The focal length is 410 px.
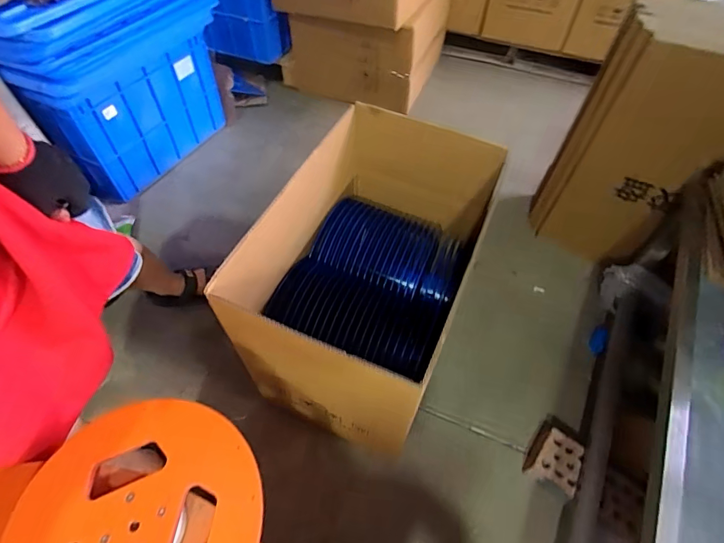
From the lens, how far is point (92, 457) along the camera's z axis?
48.1cm

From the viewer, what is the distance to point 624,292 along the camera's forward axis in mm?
1113

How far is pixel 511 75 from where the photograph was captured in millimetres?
2018

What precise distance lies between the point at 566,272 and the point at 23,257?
133.1cm

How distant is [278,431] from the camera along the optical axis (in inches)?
42.41

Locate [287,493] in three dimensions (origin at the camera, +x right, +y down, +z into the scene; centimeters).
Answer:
(-18.3, 54.8, 100.5)

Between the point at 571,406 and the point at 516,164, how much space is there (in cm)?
87.3

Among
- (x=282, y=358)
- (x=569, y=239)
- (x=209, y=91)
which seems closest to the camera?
(x=282, y=358)

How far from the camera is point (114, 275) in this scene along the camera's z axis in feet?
2.018

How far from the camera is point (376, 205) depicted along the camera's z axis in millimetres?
1104

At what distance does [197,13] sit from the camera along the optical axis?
133.5 centimetres

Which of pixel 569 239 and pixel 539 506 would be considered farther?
pixel 569 239

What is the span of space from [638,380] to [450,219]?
60.9cm

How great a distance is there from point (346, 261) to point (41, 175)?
1.997ft

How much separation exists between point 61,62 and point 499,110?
188.6 centimetres

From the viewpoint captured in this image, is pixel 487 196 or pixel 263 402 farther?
pixel 263 402

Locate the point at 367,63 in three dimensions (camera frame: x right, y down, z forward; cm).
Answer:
(2.2, -82.9, 162.6)

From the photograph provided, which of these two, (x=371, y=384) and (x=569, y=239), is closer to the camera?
(x=371, y=384)

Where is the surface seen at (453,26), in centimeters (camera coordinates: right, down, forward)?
(42.5, -113.7, 189.2)

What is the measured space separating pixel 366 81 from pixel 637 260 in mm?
1214

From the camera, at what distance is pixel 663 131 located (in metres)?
1.027

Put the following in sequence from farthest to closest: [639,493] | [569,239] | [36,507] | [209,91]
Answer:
[209,91] → [569,239] → [639,493] → [36,507]

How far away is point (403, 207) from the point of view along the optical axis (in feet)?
3.523
